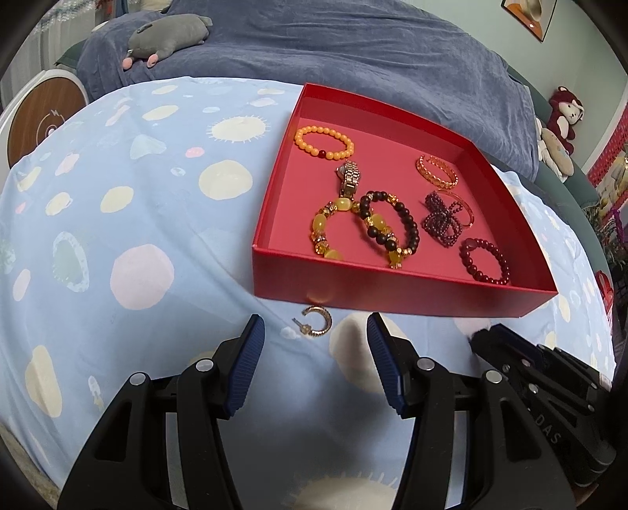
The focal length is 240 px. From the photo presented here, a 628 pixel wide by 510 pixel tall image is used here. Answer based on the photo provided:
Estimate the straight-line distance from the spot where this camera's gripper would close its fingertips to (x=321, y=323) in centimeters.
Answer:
0.5

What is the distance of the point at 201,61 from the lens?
576 millimetres

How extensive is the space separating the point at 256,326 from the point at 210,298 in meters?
0.036

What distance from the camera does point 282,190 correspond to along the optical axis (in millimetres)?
182

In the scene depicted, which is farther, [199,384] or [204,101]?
[204,101]

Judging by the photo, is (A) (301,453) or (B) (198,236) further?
(B) (198,236)

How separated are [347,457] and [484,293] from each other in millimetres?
118

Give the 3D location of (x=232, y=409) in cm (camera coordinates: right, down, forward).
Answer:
(-2.7, 5.0, 6.4)

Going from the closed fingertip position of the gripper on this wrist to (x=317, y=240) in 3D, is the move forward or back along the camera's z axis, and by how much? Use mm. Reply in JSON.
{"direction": "forward", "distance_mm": 27}

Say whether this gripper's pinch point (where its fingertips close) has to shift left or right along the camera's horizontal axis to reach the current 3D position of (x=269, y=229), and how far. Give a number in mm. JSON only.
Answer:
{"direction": "left", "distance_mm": 27}

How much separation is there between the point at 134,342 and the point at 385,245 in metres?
0.169

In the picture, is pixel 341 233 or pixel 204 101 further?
pixel 204 101

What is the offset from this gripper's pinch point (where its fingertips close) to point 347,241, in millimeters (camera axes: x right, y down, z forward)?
(23, -44, 37)

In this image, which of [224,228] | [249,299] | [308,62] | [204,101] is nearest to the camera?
[249,299]

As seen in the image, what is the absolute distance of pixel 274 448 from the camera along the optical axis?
87 millimetres

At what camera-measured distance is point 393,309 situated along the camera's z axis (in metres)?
0.137

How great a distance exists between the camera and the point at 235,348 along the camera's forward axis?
0.086 m

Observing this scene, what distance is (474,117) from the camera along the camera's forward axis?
2.557 ft

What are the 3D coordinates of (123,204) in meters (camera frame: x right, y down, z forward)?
(-0.151, -0.040, 0.145)

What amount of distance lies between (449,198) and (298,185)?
0.564 ft

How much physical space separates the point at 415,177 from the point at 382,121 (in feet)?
0.280

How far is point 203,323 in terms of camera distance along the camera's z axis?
0.378 feet

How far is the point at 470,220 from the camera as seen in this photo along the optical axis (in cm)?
22.4

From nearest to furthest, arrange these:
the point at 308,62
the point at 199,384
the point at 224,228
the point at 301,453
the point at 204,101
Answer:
1. the point at 199,384
2. the point at 301,453
3. the point at 224,228
4. the point at 204,101
5. the point at 308,62

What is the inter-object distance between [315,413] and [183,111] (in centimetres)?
34.5

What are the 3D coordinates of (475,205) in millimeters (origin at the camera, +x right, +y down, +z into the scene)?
(198, -61, 244)

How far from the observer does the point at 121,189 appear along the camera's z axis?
0.498 ft
